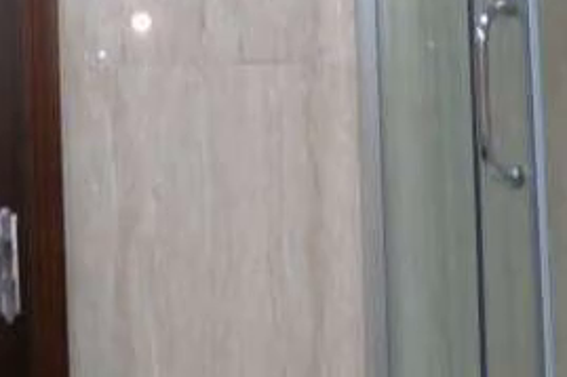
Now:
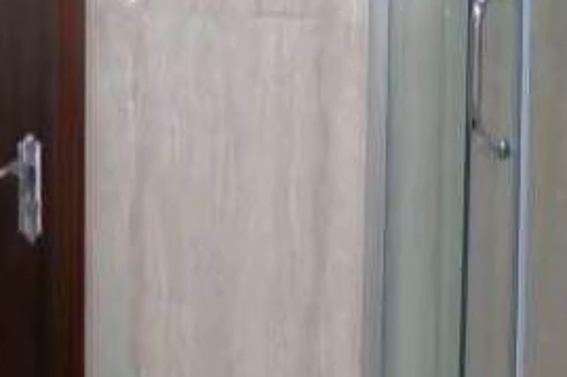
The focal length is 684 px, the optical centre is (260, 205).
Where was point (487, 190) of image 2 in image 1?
[502, 224]
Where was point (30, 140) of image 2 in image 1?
[5, 213]
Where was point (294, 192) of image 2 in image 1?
[287, 245]
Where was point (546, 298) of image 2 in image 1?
[556, 332]
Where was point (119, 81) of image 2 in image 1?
[98, 143]
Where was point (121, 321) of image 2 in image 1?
out of view
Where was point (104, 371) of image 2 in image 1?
out of view
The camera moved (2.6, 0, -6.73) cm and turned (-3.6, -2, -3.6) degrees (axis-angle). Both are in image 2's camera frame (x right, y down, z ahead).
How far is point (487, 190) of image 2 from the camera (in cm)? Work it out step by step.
Same point in image 1: (502, 224)
Lens distortion: small
Corrected for the turn = (502, 224) rotated by (3.6, 2, 3.6) degrees = (529, 197)
Parallax in x = 529 − 487 = 42 px
Pixels from centre = 529 − 260 = 269 px
Depth = (focal length × move right − pixels from centre × move ahead) / parallax = (684 × 2.6 − 269 × (-6.73)) / 42 = (1778.4 − (-1810.37)) / 42 = 3588.77 / 42 = 85.4 cm
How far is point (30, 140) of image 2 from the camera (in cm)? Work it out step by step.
Same point in image 1: (5, 213)
Lens distortion: small, but non-square pixels can throw off triangulation
Estimated depth ≈ 129.7 cm
